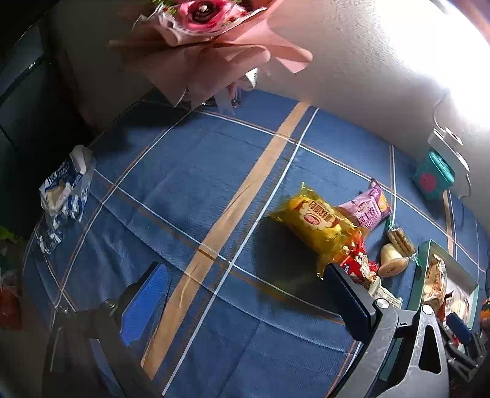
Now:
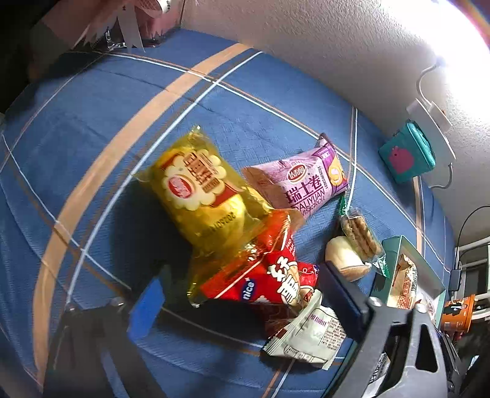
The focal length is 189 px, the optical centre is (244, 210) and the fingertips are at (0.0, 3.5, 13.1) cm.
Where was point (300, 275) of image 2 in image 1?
[368, 265]
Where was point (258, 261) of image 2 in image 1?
[349, 255]
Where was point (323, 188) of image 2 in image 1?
[376, 214]
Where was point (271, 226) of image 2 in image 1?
[353, 237]
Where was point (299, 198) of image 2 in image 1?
[364, 221]
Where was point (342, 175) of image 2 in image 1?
[386, 205]
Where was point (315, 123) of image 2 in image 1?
[366, 167]
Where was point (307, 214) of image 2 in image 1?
[369, 231]
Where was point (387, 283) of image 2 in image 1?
[422, 275]
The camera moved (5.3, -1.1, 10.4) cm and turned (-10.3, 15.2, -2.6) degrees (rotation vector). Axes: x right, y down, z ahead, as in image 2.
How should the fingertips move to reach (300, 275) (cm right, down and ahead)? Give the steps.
Same point in image 1: (368, 265)
Lens distortion: too large to triangulate
Depth by eye ≈ 12.4 cm
Right of the camera ≈ 4.0 cm
Down from the camera ≈ 4.6 cm
Offset = (right, down, depth) − fingertips = (4.0, 4.6, 12.4) − (0.0, 3.5, 13.1) = (4.0, 1.1, -0.7) cm
Would closing now pinch that exact spot? maybe
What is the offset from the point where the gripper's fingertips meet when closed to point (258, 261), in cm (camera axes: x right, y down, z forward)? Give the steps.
Same point in image 1: (349, 255)
Lens distortion: too large to triangulate
Depth by eye ≈ 10.2 cm
Right of the camera ≈ 0.8 cm
Down from the camera ≈ 2.9 cm
Offset = (right, down, depth) − fingertips = (0.8, 2.9, 10.2) − (0.0, 3.5, 13.1) = (0.8, -0.6, -2.9) cm
Would closing now pinch that exact spot? maybe
